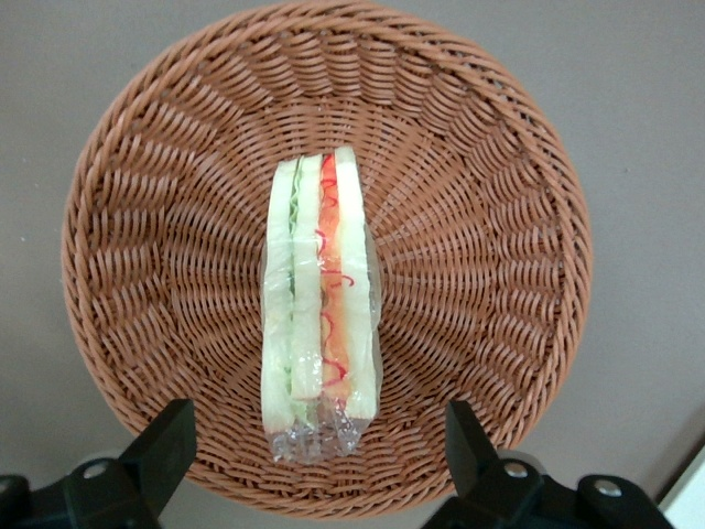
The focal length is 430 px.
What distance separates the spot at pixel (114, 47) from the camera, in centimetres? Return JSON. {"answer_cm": 26.5}
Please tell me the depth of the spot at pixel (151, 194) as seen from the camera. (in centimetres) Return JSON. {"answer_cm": 25.8}
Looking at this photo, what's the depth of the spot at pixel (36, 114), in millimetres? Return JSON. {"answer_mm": 273}
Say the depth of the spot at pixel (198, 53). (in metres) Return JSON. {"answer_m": 0.213}
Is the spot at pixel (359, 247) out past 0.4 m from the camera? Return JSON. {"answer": false}
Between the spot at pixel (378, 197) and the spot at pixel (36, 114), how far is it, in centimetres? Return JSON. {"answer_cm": 22.6}
